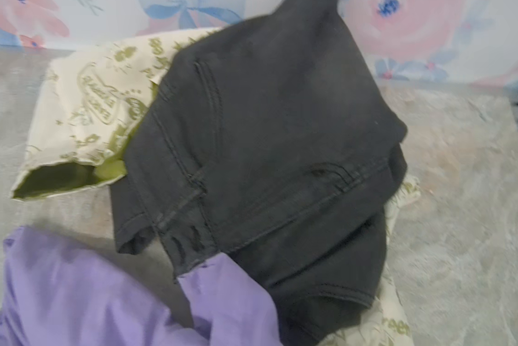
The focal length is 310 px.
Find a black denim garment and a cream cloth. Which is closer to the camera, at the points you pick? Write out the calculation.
Black denim garment: pixel (265, 161), depth ≈ 25.8 cm
Cream cloth: pixel (100, 85), depth ≈ 34.3 cm
Compare the depths: 25.8 < 34.3
Closer to the camera: black denim garment
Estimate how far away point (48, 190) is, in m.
0.287
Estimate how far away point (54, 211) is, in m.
0.361
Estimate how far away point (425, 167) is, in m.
0.388
